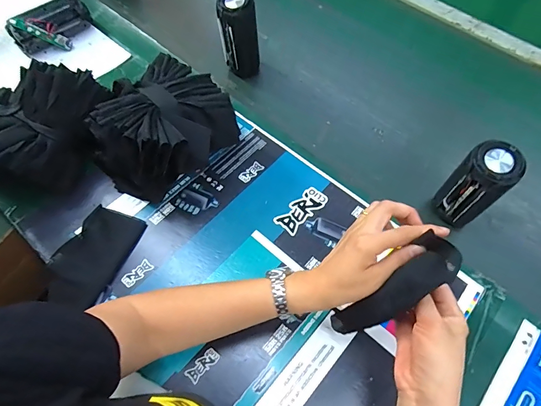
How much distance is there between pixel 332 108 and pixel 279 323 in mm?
399

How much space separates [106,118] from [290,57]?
1.313ft

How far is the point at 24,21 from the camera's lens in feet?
2.044

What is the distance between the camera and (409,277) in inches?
14.49

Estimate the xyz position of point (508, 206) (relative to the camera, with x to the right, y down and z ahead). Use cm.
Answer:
(37.6, 0.5, 56.0)

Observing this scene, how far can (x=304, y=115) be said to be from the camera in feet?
2.132

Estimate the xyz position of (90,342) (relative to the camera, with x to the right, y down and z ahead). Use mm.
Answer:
(-141, 109, 281)

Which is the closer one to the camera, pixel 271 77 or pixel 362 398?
pixel 362 398

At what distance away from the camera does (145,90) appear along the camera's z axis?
513 mm

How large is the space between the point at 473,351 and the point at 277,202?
1.060 ft

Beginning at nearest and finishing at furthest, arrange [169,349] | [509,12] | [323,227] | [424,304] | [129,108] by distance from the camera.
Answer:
[424,304], [169,349], [129,108], [323,227], [509,12]

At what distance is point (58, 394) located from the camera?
0.215 meters

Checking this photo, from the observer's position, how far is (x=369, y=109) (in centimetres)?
65.8

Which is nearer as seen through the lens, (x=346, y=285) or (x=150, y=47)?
(x=346, y=285)

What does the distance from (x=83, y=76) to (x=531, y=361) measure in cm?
70.2

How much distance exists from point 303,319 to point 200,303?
14.6cm

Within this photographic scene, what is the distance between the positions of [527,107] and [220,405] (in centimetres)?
66.2

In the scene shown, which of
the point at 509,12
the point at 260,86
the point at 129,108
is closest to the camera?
the point at 129,108

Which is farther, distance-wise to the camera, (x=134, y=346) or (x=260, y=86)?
(x=260, y=86)

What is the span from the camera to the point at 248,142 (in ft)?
1.952

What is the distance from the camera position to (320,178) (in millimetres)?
567

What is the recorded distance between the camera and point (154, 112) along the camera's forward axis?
48.1 cm

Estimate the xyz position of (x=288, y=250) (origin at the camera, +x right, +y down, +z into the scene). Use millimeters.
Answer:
(25, 69, 513)
